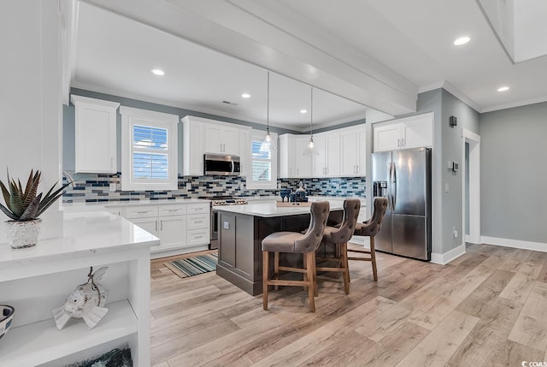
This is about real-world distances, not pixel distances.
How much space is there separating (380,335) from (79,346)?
1938 mm

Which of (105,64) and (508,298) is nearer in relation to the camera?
(508,298)

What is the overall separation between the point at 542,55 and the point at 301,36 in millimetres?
2843

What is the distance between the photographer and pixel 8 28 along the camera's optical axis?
1129 mm

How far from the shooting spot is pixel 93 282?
1.22 m

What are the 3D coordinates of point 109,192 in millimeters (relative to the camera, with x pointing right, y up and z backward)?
(-2601, -136, -4152)

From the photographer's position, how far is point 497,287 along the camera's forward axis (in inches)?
115

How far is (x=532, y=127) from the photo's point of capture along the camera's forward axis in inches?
176

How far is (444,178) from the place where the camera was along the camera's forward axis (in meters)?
3.84

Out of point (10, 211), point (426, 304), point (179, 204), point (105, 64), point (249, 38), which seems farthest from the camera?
point (179, 204)

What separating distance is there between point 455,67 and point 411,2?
163cm

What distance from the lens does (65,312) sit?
44.3 inches

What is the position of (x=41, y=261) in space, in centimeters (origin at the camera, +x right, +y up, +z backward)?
(-85, -28, -96)

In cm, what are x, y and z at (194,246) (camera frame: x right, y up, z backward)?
(-137, -110, -454)

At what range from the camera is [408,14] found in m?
2.27

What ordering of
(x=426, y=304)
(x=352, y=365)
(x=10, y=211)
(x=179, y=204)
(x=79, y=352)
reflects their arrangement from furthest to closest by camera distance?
(x=179, y=204)
(x=426, y=304)
(x=352, y=365)
(x=79, y=352)
(x=10, y=211)

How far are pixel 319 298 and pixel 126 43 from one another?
131 inches

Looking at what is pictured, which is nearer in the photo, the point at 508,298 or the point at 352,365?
the point at 352,365

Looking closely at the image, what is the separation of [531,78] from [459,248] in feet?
8.63

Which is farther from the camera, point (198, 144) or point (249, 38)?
point (198, 144)

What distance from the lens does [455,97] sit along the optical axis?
4113 mm

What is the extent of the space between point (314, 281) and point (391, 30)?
2516 millimetres

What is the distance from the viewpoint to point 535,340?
76.5 inches
